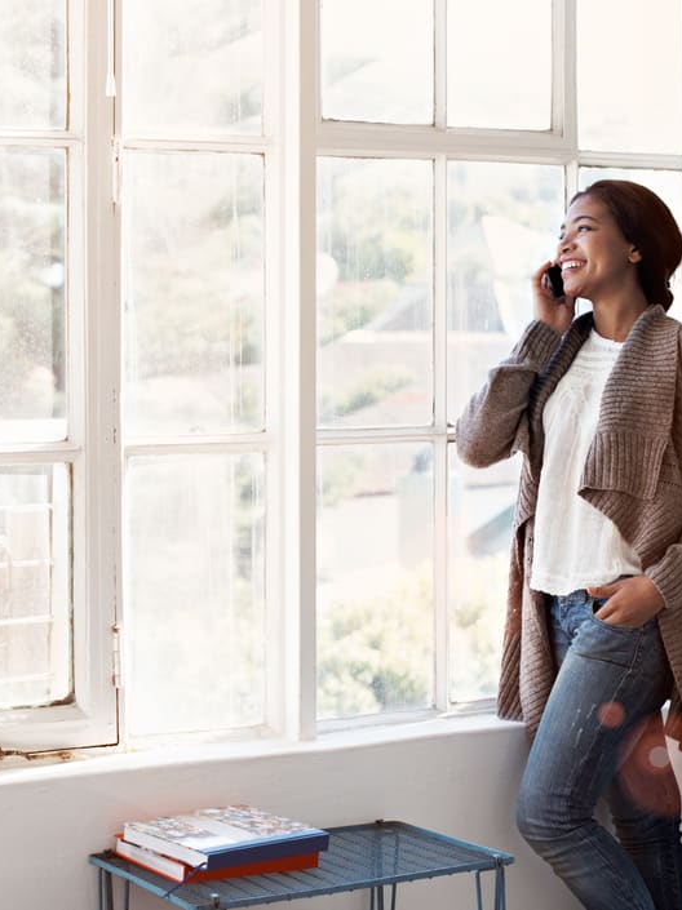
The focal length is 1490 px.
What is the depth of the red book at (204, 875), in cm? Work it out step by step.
Opposite edges: (113, 850), (317, 867)
True span ≈ 35.7 cm
Span in pixels = √((317 - 113)² + (867 - 850)²) = 205 px
Depth = focal length × true span / span in pixels = 1490 × 35.7 / 205 = 259.5 cm
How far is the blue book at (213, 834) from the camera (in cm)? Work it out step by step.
Opposite edges: (123, 830), (328, 840)
True span ≈ 36.3 cm
Span in pixels = √((328 - 123)² + (840 - 830)²) = 205 px
Depth = focal length × true span / span in pixels = 1490 × 36.3 / 205 = 263.8 cm
